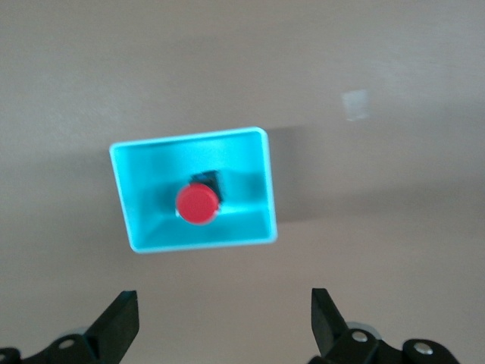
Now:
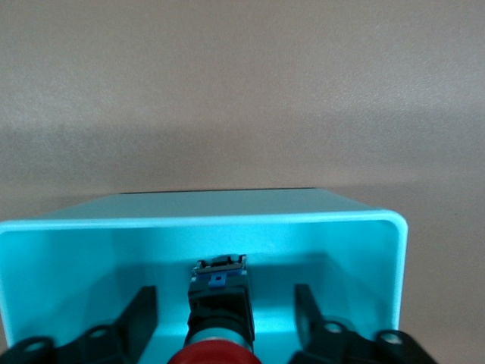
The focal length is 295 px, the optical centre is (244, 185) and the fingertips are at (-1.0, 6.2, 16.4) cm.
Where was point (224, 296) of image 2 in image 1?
[204, 180]
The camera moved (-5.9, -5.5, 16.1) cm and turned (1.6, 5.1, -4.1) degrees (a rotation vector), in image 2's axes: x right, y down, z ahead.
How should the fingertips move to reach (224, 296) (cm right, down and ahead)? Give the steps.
Same point in image 1: (204, 180)
Lens distortion: small
With the camera's turn undone = (204, 180) rotated by (-1.6, -5.1, 4.1) degrees = (177, 184)
Disparity in y = 184 - 296 = -112 px
Pixels from centre = 184 - 185 = -1 px
Depth = (focal length * move down - pixels from centre * move ahead) / disparity = (295 * (-5.5) - (-1) * 16.1) / (-112) = (-1622.5 - (-16.1)) / (-112) = -1606.4 / (-112) = 14.3 cm
Right of the camera = (x - centre x) * depth / focal length = (224 - 244) * 14.3 / 295 = -1.0 cm
Down from the camera = (y - centre y) * depth / focal length = (296 - 185) * 14.3 / 295 = 5.4 cm
Offset = (right, down, depth) - fingertips = (-1.0, 5.4, 14.3) - (-1.0, 6.2, 16.4) = (0.0, -0.8, -2.1) cm
Would the fingertips close on that exact spot? yes
